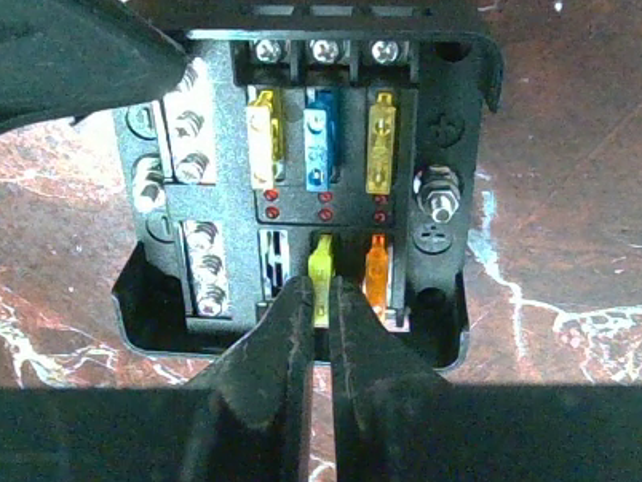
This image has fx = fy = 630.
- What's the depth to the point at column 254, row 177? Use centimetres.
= 13.6
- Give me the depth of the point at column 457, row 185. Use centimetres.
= 14.6
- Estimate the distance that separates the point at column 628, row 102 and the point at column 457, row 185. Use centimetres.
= 4.6
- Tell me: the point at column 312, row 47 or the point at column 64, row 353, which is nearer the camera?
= point at column 312, row 47
